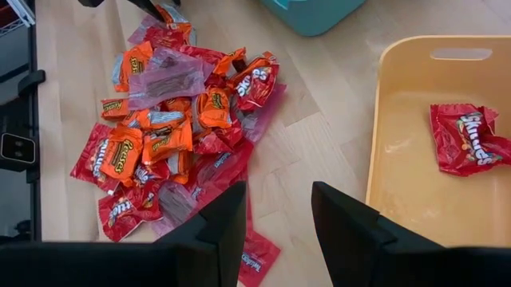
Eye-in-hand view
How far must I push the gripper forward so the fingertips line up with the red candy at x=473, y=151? The red candy at x=473, y=151: 13.4 centimetres.
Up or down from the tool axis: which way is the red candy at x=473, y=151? It's down.
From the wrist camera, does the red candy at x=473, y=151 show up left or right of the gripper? Pretty sure it's right.
